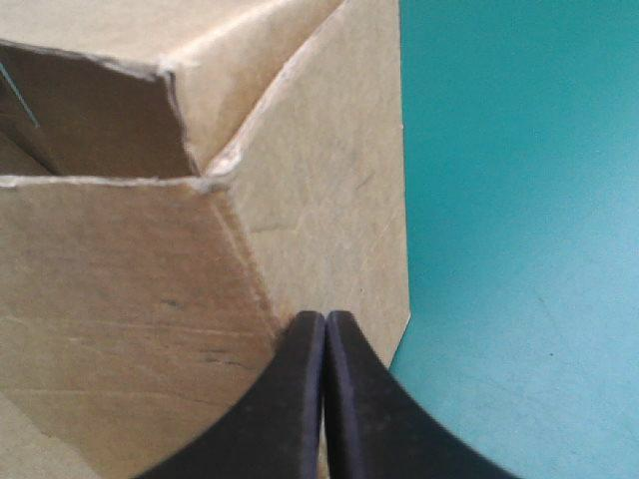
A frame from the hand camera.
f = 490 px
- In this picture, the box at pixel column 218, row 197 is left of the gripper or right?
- Left
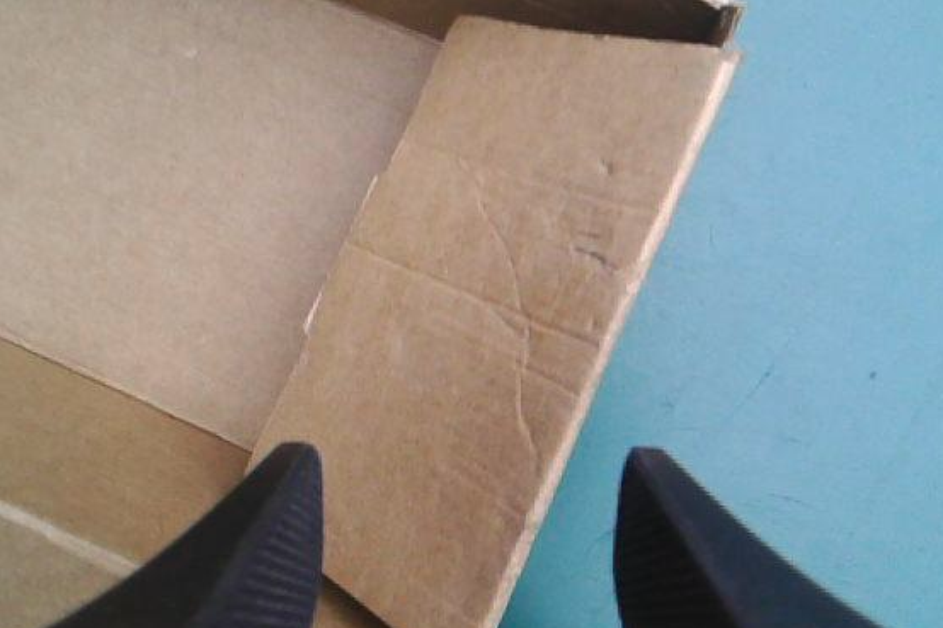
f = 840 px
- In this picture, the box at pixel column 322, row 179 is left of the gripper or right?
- Left
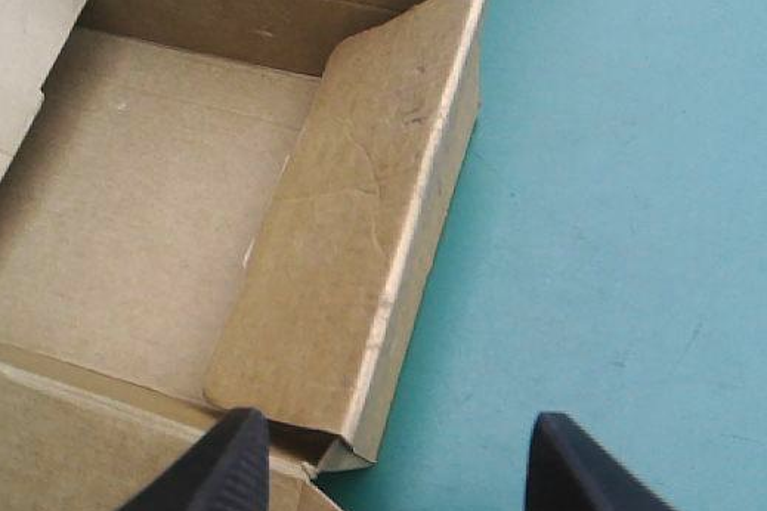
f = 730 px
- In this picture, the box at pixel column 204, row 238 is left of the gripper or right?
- Left
